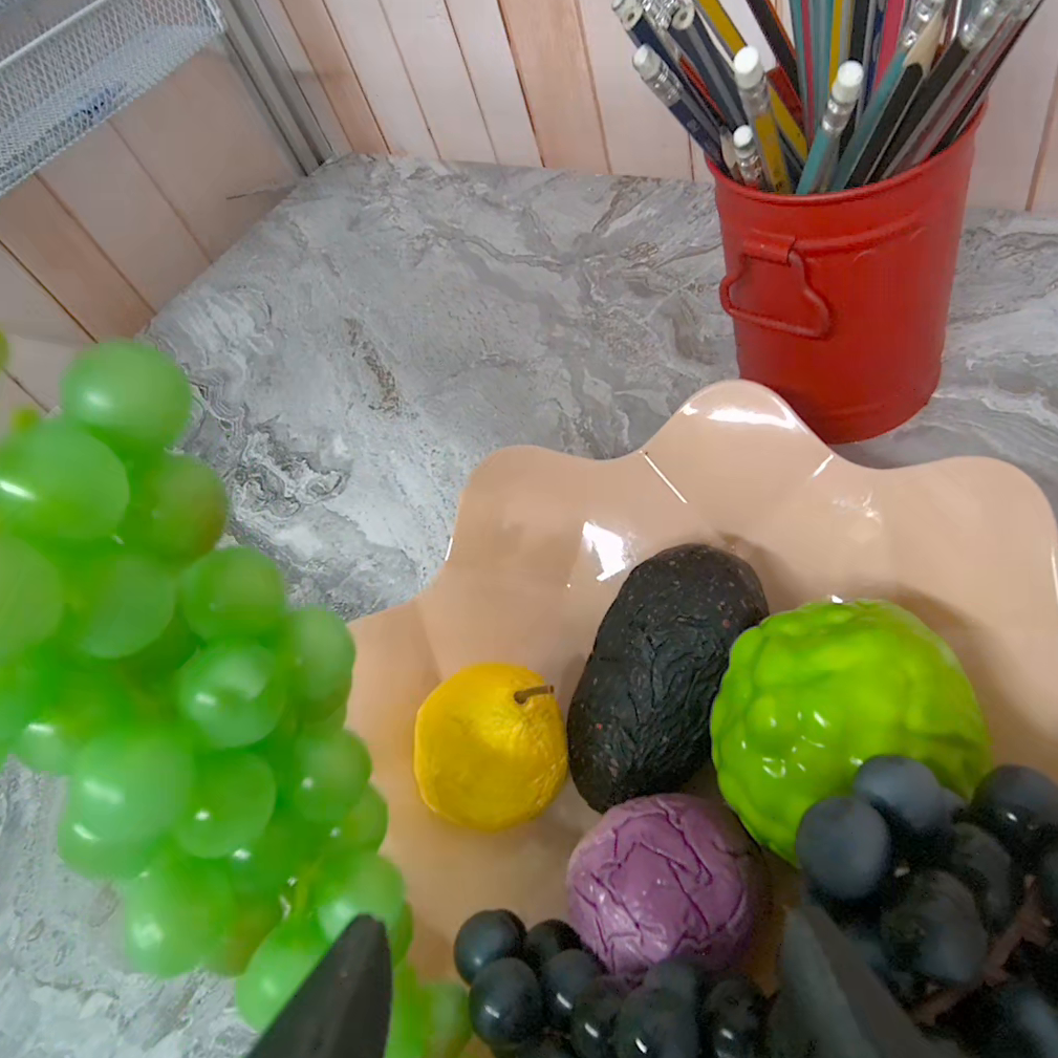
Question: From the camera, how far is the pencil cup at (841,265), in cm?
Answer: Roughly 25.0cm.

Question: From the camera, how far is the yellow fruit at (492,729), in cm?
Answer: Roughly 21.2cm.

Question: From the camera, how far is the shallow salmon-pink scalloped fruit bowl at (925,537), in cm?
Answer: Roughly 22.8cm.

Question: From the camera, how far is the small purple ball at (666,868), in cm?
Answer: Roughly 18.7cm.

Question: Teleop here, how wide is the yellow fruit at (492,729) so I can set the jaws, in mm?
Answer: Roughly 48mm.

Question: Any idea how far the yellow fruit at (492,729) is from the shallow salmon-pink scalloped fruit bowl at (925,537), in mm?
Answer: Roughly 150mm.

